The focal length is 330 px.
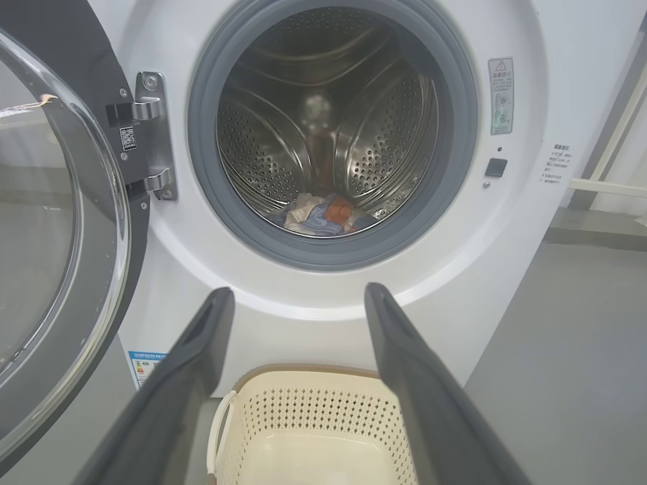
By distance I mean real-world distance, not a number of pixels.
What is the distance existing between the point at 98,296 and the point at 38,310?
0.180 ft

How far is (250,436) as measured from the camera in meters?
0.487

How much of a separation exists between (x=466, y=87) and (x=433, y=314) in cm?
29.6

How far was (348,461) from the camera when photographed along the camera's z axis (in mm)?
506

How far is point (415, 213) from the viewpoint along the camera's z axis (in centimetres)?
42.5

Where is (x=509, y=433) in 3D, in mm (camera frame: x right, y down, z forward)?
(315, 324, 569)

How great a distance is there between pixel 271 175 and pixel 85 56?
0.444m

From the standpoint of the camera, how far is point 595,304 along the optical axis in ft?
3.148

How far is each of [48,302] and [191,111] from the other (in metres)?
0.215

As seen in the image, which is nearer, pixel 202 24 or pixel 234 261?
pixel 202 24

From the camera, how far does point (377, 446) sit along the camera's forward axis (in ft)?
1.711

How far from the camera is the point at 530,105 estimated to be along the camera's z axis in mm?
353

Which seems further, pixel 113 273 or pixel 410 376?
pixel 113 273

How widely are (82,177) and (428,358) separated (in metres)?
0.244

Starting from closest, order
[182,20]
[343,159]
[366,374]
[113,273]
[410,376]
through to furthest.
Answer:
[410,376] → [113,273] → [182,20] → [366,374] → [343,159]

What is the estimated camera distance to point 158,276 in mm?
410

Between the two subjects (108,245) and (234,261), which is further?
(234,261)

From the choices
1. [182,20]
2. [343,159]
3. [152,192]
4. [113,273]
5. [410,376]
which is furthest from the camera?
[343,159]

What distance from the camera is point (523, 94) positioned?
0.348 metres

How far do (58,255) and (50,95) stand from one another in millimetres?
132

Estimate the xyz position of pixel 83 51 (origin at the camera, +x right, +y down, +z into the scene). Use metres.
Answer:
(-0.175, -0.140, 0.223)

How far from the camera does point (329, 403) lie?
0.514 m

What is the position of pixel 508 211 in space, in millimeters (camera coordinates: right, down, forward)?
(224, -38, 407)
